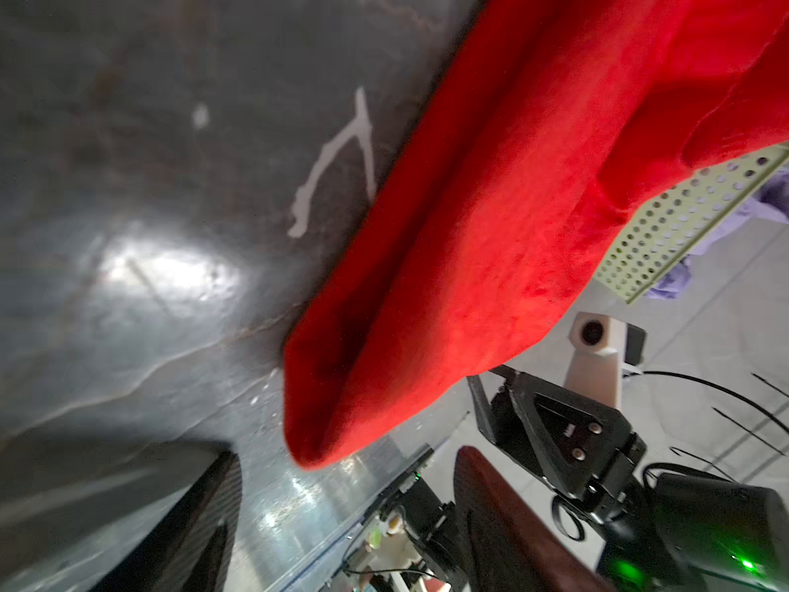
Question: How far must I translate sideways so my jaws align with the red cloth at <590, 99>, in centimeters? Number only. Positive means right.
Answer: 6

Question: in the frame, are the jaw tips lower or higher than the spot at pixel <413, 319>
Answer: lower

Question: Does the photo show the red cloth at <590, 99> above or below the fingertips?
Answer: above

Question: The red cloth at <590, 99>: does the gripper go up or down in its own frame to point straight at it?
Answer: up

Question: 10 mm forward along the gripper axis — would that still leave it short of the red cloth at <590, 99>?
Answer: yes

